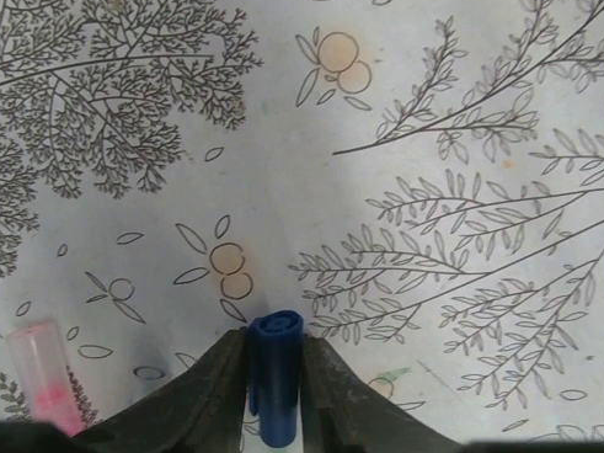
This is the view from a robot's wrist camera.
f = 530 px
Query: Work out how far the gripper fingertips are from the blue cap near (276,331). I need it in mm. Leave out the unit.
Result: 13
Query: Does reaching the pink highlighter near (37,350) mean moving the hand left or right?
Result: left
